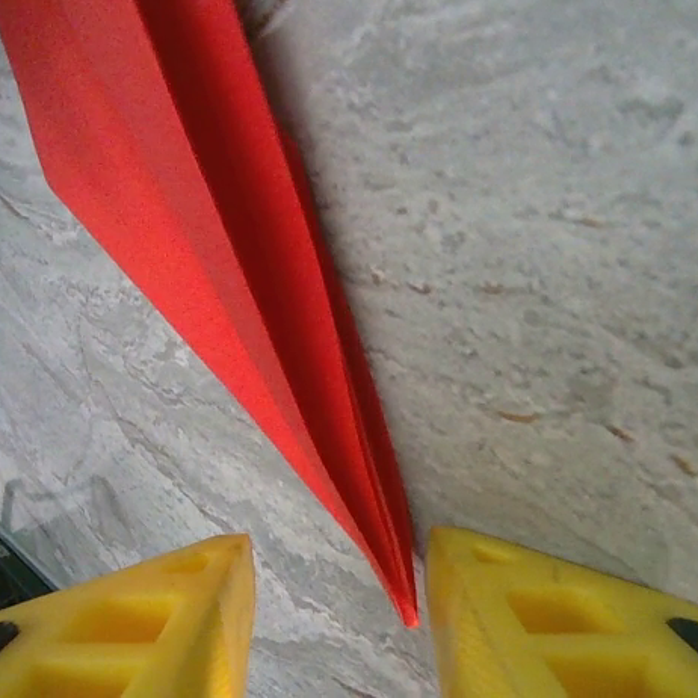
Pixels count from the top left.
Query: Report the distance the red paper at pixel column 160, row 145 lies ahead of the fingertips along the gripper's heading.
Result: about 3.6 cm
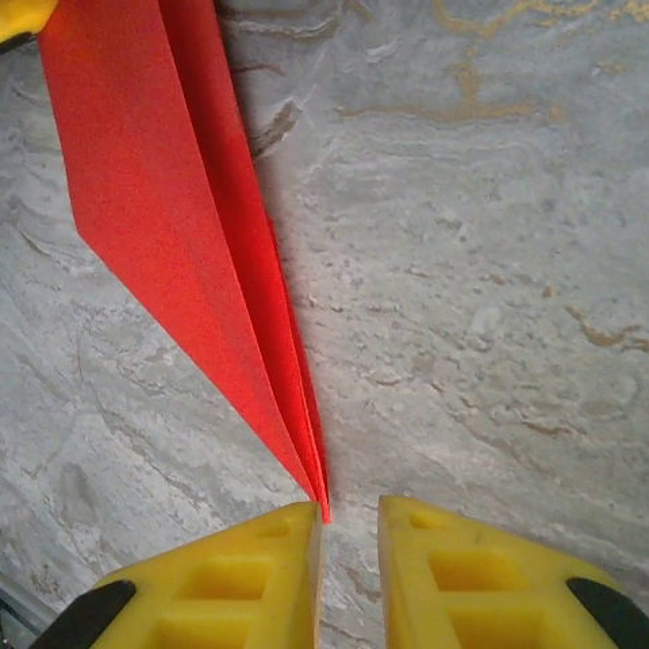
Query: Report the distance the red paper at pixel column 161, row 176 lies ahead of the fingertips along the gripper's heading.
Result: about 8.8 cm
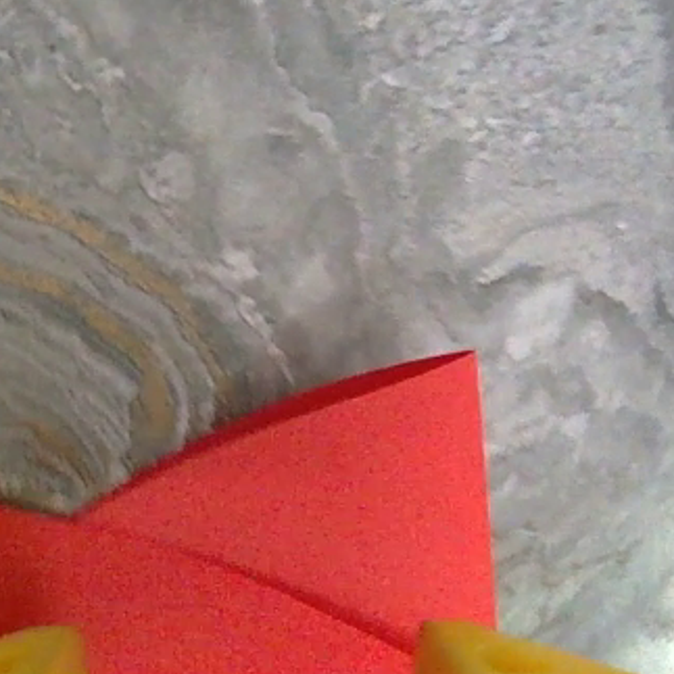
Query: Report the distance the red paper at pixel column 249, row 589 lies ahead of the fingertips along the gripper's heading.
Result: about 1.4 cm
